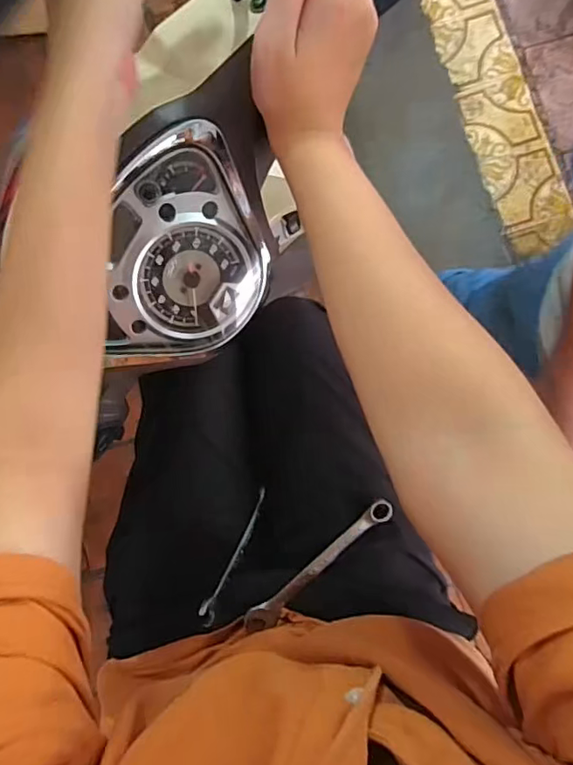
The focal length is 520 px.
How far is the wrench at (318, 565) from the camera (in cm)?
49.9
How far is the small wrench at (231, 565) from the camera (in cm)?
52.7
